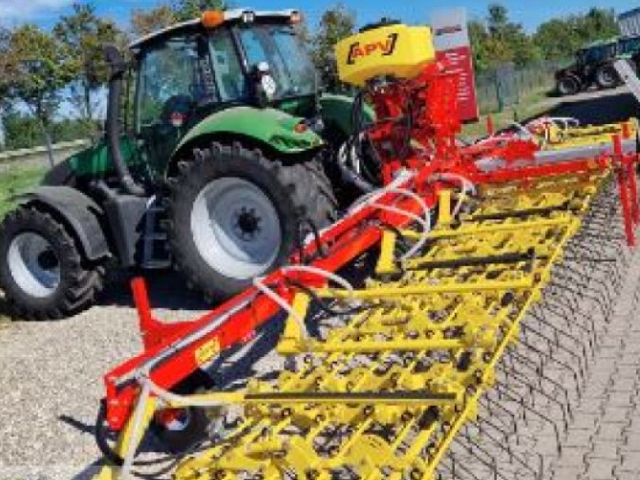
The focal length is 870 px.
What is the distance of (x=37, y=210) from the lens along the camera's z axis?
6.25m

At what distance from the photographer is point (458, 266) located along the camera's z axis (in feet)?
13.3

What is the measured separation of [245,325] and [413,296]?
31.9 inches

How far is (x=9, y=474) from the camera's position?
3999 mm

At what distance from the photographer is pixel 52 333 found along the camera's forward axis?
6023mm

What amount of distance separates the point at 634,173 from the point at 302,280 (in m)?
3.34

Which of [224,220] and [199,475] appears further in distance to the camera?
[224,220]

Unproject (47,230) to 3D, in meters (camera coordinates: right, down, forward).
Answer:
(-1.92, -0.07, 6.12)

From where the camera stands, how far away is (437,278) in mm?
4446

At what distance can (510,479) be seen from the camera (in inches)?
128

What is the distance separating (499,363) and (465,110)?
13.1 metres

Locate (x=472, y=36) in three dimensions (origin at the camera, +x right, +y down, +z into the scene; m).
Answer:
(6.70, -8.95, 38.49)

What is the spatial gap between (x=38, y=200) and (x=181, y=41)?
5.04 feet

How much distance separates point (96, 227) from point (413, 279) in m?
2.75

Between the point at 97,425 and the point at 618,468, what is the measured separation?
6.24ft

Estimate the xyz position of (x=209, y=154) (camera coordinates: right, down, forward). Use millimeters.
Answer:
(-704, -549, 5554)

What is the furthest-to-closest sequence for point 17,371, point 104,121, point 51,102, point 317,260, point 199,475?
1. point 51,102
2. point 104,121
3. point 17,371
4. point 317,260
5. point 199,475

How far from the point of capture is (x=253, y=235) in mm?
5727

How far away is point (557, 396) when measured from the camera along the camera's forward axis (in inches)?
153

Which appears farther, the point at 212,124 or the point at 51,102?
the point at 51,102

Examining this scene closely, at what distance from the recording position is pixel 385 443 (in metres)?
2.59

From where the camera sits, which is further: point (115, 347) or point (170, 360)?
point (115, 347)

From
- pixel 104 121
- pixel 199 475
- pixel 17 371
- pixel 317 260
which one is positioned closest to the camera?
pixel 199 475
